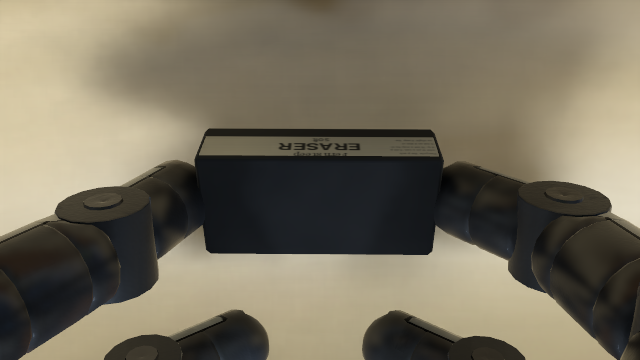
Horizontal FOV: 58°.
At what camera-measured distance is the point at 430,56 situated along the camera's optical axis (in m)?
0.154

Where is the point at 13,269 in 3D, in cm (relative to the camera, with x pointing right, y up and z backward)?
(-4.4, -1.3, -8.4)

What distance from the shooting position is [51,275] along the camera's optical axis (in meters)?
0.087

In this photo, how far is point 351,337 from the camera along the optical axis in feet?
0.594

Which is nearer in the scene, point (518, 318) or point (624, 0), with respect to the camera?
point (624, 0)

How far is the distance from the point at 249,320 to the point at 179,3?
0.075 metres

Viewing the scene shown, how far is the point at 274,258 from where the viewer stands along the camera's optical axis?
0.180 meters

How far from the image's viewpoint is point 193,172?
0.122 meters

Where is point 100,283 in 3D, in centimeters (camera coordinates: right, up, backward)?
(-3.5, -1.7, -9.4)

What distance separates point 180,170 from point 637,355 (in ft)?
0.286

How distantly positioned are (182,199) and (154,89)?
1.95 inches

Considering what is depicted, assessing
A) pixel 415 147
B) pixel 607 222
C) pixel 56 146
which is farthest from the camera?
pixel 56 146

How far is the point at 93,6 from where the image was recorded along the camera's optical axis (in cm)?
13.0

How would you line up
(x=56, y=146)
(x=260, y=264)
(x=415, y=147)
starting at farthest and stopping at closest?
(x=260, y=264)
(x=56, y=146)
(x=415, y=147)

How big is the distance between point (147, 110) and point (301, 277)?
6.8 centimetres

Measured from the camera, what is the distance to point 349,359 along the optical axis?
0.179 m

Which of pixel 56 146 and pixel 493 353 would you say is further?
pixel 56 146

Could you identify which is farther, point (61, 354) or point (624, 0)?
point (61, 354)

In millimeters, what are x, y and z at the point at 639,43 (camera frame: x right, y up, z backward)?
(79, 34, -144)

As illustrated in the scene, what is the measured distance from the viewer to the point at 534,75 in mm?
157

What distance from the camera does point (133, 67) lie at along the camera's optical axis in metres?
0.147

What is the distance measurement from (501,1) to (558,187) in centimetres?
5.3

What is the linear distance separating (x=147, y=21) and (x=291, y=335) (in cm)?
10.1
